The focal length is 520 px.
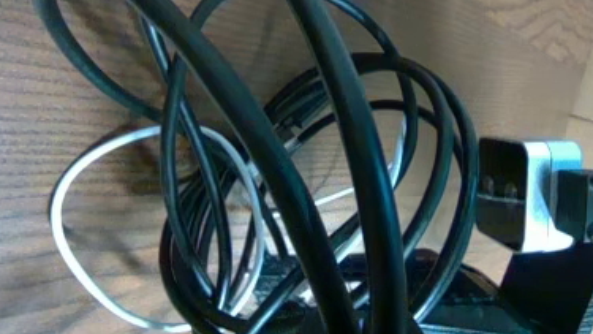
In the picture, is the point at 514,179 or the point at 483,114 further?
the point at 483,114

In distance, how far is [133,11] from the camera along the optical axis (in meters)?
0.187

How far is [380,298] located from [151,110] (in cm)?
14.5

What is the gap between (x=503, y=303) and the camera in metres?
0.181

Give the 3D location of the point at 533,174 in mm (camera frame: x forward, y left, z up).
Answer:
(172, -83, -3)

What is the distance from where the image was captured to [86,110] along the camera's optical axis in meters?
0.187

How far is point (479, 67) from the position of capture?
448mm

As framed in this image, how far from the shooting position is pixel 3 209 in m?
0.178

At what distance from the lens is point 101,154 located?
197mm

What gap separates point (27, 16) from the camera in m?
0.163

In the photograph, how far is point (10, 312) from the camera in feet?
0.633

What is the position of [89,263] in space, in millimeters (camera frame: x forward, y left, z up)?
(210, 79, -37)

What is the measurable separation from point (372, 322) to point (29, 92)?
0.142m

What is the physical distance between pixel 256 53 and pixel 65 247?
112mm

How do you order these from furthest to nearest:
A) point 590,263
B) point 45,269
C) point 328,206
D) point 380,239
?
point 328,206
point 45,269
point 590,263
point 380,239

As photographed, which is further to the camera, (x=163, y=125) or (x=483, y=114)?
(x=483, y=114)

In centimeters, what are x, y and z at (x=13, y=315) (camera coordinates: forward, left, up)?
(19.4, 9.9, -5.2)

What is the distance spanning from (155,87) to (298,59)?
8.2cm

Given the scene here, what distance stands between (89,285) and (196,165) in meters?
0.063

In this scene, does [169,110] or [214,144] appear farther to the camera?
[214,144]

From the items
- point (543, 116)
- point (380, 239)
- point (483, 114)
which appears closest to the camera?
point (380, 239)

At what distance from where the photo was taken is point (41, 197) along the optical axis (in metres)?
0.187

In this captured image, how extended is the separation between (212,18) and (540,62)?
0.504 metres
